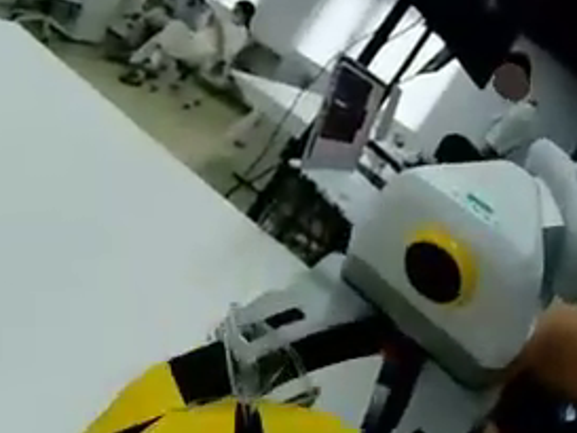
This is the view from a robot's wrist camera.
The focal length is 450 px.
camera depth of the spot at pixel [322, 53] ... 4.60m.
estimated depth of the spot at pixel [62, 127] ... 0.68m.
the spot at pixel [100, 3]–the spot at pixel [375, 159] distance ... 3.20m.
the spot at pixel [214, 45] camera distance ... 3.72m.
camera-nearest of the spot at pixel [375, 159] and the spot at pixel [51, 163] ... The spot at pixel [51, 163].
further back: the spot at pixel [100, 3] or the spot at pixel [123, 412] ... The spot at pixel [100, 3].
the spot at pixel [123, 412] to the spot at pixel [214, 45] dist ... 3.96m.
